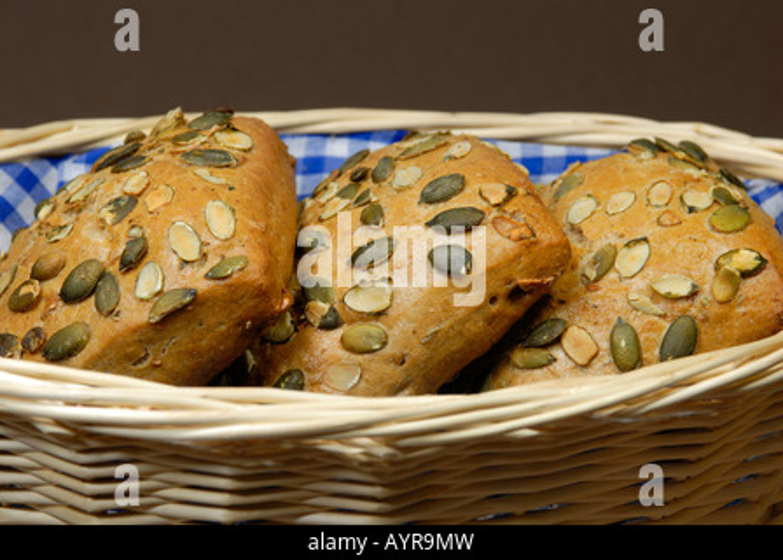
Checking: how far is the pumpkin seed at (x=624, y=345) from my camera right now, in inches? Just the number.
13.9
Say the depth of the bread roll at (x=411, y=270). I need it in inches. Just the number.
13.8
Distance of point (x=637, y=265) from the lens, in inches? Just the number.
14.3
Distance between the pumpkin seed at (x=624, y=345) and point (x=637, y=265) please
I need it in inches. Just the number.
0.9
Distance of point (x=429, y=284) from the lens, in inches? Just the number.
13.6
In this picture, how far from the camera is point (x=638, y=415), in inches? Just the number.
12.7
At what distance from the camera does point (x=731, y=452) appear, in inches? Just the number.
13.8
